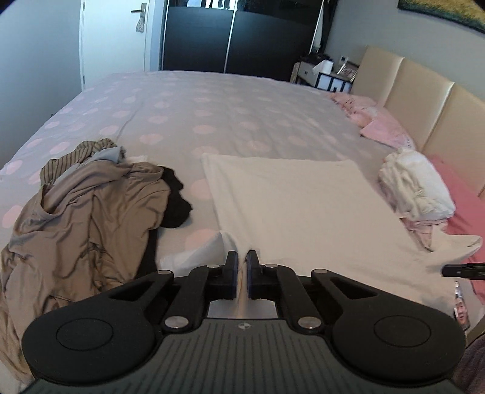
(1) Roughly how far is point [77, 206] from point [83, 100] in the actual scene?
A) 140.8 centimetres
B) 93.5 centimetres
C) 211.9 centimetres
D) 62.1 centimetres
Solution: B) 93.5 centimetres
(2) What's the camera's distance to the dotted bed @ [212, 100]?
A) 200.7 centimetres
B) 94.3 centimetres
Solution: B) 94.3 centimetres
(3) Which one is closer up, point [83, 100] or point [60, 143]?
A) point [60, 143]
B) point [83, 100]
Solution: A) point [60, 143]
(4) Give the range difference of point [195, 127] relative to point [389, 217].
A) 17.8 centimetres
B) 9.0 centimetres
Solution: A) 17.8 centimetres
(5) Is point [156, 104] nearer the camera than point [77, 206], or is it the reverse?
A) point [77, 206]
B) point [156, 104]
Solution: A) point [77, 206]
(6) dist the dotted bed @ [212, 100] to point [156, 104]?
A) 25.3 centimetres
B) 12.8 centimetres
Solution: A) 25.3 centimetres
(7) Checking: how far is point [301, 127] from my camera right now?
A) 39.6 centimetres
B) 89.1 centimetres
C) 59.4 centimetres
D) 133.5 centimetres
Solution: B) 89.1 centimetres
